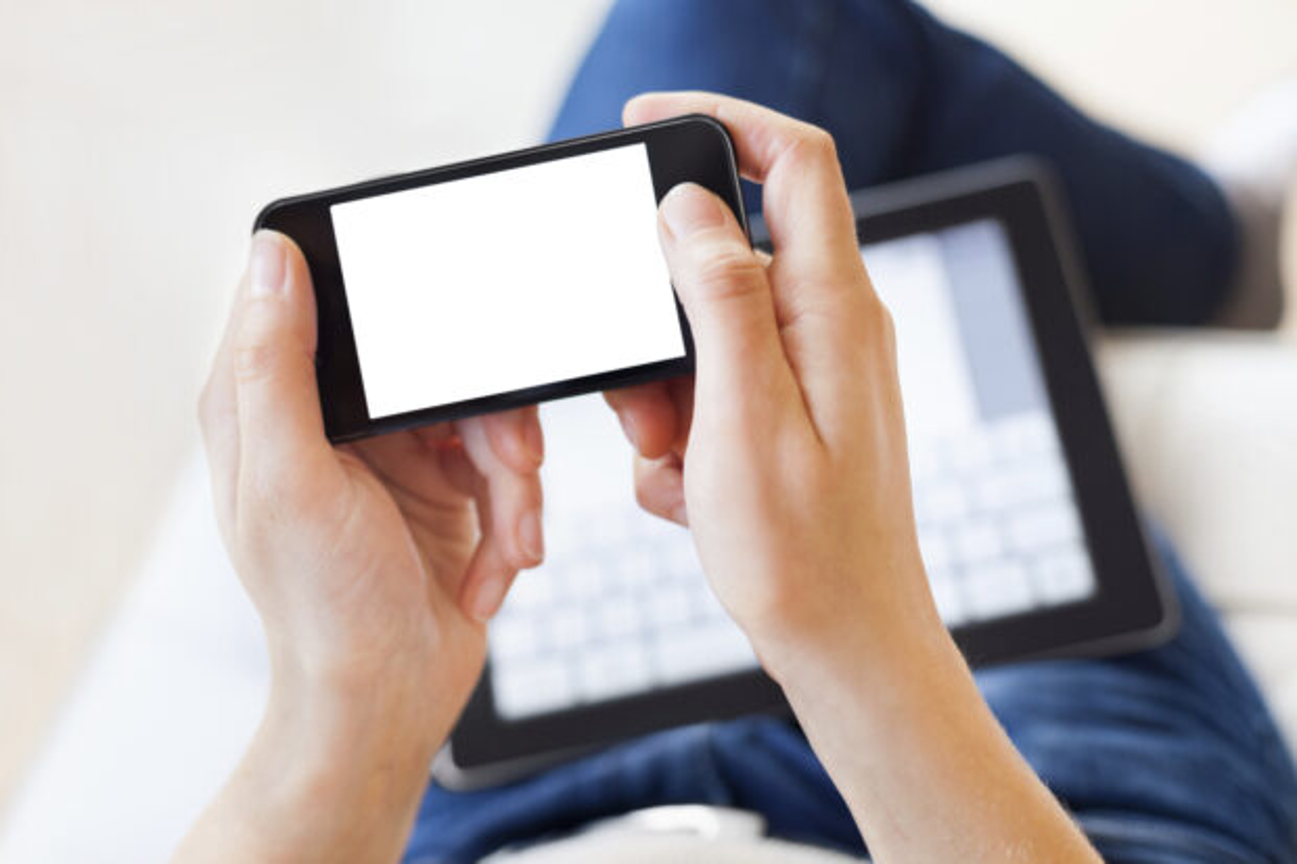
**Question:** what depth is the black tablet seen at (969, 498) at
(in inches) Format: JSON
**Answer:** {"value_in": 21.1}

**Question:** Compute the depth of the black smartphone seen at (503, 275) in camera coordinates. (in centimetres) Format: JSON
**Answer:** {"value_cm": 40.2}

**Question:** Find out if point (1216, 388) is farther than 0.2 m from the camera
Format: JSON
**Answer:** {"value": true}

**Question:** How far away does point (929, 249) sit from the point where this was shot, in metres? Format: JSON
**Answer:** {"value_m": 0.535}

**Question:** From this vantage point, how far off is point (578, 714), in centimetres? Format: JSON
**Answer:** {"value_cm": 52.2}

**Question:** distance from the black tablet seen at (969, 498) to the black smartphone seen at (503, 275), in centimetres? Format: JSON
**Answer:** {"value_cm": 20.4}

